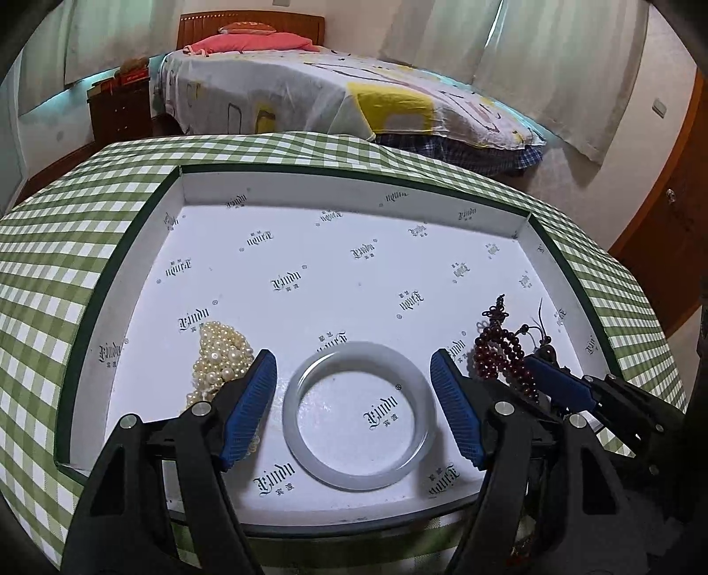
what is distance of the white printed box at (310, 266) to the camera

It's 169mm away.

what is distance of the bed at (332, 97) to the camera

It's 346mm away.

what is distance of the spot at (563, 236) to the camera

It's 304mm away.

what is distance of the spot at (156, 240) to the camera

It's 146mm away.

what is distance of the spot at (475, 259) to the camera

It's 212mm away.

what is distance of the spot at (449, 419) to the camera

It's 89mm away.

